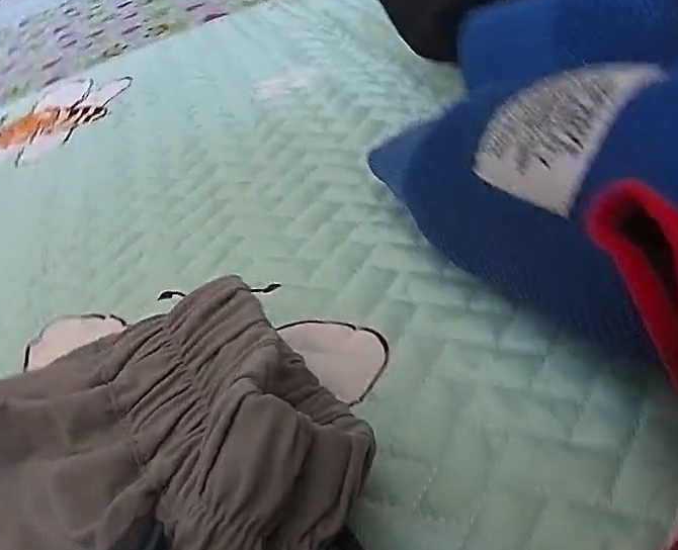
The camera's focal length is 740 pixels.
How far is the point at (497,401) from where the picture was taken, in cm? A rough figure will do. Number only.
20
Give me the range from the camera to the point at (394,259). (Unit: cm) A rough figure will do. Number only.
27
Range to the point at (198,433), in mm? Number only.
147
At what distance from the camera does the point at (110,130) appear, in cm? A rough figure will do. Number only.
49
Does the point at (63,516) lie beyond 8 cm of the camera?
yes
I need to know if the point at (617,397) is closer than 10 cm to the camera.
no
